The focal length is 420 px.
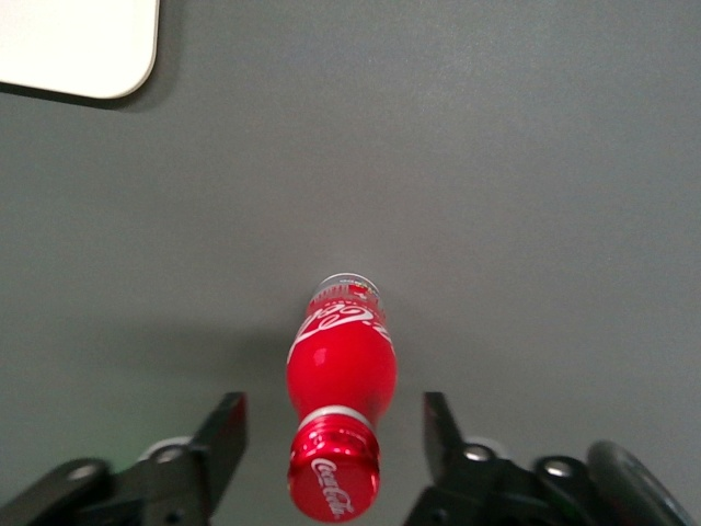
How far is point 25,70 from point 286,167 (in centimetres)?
17.5

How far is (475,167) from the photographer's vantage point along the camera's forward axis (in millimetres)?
292

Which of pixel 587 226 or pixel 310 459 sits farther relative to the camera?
pixel 587 226

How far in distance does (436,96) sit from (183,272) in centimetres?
21.4

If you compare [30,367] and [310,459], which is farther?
[30,367]

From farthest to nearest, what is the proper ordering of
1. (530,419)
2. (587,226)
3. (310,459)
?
(530,419) > (587,226) > (310,459)

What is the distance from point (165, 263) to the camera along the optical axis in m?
0.30

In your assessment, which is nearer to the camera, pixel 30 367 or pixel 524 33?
pixel 524 33

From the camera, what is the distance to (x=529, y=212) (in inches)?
11.76

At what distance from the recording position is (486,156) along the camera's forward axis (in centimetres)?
29.0

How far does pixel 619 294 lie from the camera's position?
12.35 inches

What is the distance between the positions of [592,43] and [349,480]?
30.5cm

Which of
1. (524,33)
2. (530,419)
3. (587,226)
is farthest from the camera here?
(530,419)

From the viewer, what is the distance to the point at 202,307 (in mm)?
307

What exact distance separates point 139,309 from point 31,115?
0.15m

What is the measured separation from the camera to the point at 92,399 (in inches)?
12.49

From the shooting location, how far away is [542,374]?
0.32 metres

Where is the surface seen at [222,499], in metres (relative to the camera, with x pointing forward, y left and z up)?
(0.080, 0.025, -0.045)

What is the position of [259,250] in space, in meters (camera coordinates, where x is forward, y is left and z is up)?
(0.301, 0.069, 0.009)

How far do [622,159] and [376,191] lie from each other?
17.4 cm

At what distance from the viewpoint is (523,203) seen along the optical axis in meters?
0.30

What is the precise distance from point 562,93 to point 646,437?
10.92 inches

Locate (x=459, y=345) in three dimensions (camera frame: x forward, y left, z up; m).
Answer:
(0.318, -0.078, -0.062)
